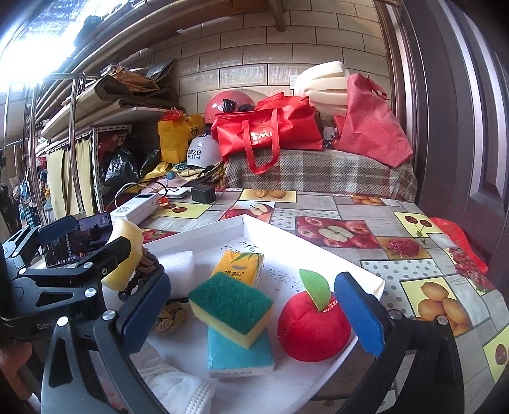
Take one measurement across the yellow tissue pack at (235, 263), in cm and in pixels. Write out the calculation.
Physical size ≈ 5.0 cm
Edges: (220, 259), (260, 271)
Apparent size = √((260 − 220)² + (271 − 259)²) = 42 px
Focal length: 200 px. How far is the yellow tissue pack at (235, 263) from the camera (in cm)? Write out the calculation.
Depth = focal length × physical size / apparent size = 200 × 5.0 / 42 = 23.8 cm
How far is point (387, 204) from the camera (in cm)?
45.8
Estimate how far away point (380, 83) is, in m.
0.689
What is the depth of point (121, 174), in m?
0.832
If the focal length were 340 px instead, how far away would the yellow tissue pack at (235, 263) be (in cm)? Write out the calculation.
Depth = focal length × physical size / apparent size = 340 × 5.0 / 42 = 40.5 cm
